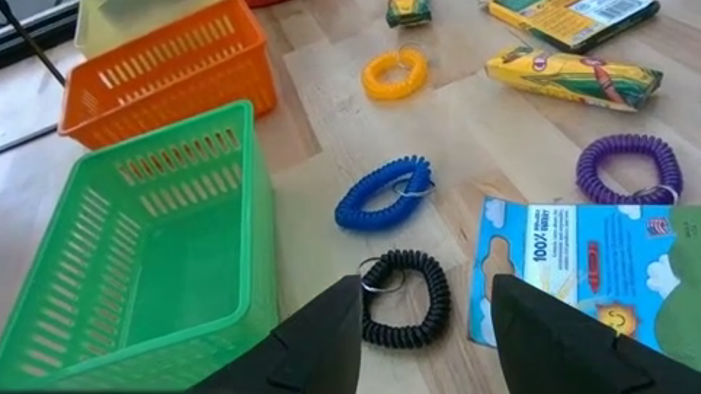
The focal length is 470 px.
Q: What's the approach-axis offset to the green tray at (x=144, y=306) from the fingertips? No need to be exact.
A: About 13 centimeters.
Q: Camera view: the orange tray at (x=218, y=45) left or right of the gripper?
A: From what I can see, left.
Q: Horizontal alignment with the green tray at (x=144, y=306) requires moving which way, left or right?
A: My answer: left.
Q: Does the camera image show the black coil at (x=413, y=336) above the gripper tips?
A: No.
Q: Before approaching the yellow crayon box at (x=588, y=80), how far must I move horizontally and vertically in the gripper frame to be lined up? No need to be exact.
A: Aligning the claw with the yellow crayon box at (x=588, y=80) in the gripper's frame takes 10 centimeters to the right and 3 centimeters up.
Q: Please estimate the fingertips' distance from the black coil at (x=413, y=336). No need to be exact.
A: I estimate 10 centimeters.
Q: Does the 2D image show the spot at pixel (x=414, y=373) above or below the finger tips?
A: The spot at pixel (x=414, y=373) appears below the finger tips in the 2D image.
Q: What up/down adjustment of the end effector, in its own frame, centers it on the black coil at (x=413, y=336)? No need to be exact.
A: For the arm to point straight at the black coil at (x=413, y=336), its up/down shift in the tool frame is 7 centimeters down.
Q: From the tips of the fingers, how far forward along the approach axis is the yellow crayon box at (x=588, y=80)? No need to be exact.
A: The yellow crayon box at (x=588, y=80) is 18 centimeters ahead.
